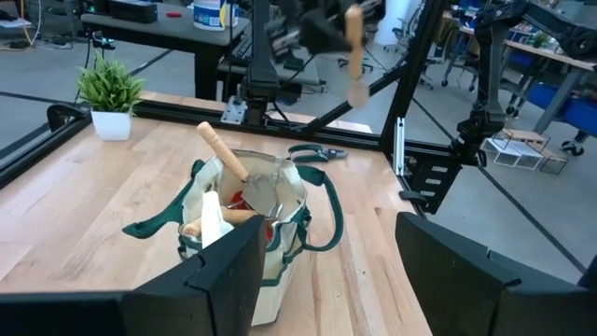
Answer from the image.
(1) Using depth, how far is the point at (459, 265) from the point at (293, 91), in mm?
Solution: Looks like 1061 mm.
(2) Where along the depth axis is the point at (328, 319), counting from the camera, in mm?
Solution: The camera is 387 mm from the point at (328, 319).
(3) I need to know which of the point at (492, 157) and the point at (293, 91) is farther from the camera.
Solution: The point at (492, 157) is the more distant one.
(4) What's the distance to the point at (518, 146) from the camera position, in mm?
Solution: It's 3122 mm away.
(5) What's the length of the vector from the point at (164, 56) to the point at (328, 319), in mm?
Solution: ~4120 mm
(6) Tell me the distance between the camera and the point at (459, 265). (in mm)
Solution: It's 70 mm away.
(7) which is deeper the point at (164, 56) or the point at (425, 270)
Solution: The point at (164, 56) is further away.
